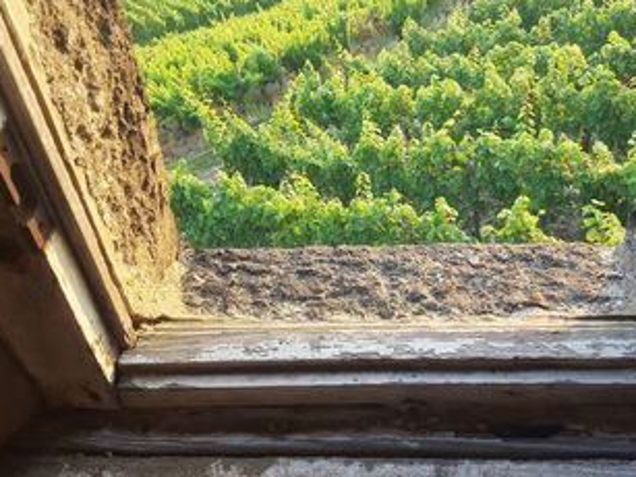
Before the grasp: does the metal latch at (21, 187) fit within a 0.017 m grip aperture? Return JSON. -> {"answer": false}
